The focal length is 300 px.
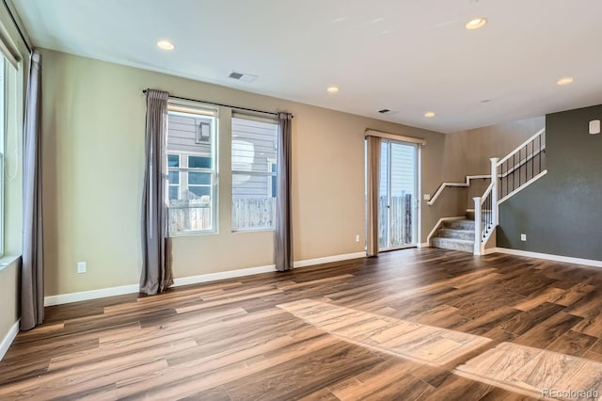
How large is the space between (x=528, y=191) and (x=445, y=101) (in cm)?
284

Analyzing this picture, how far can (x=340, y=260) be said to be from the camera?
18.2 ft

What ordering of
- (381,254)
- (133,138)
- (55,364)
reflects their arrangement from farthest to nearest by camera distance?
(381,254), (133,138), (55,364)

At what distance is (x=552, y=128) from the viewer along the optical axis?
568 cm

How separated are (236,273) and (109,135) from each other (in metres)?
2.42

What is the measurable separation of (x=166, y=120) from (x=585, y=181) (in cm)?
689

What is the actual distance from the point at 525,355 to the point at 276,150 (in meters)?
3.86

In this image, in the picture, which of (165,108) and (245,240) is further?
(245,240)

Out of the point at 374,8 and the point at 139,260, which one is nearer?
the point at 374,8

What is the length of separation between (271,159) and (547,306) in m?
3.95

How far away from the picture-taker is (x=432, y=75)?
3916 millimetres

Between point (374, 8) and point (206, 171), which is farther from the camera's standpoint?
point (206, 171)

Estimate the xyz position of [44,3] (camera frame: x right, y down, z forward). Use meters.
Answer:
(-2.12, -1.63, 2.49)

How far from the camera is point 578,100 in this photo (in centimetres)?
489

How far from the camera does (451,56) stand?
3379mm

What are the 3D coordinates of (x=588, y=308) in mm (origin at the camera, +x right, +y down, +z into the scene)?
(3058, 1146, 3215)

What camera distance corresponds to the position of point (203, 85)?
416 centimetres

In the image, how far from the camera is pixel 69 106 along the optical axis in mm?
3365

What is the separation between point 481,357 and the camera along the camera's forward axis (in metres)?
2.21

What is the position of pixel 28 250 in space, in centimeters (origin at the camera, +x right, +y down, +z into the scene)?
(-245, 45, 272)

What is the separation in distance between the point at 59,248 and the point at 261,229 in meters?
2.47

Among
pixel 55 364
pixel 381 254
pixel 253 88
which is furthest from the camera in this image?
pixel 381 254

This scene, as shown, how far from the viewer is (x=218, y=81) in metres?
4.15
